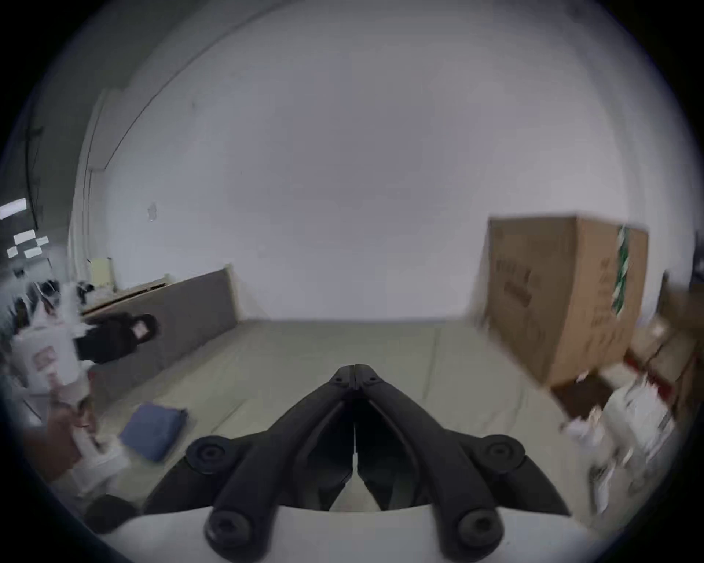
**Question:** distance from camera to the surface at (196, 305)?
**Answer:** 92.3 cm

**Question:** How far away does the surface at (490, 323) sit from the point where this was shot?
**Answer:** 87.5 cm

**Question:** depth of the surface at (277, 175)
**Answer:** 104.6 cm

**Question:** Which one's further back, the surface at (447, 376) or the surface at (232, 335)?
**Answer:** The surface at (232, 335)

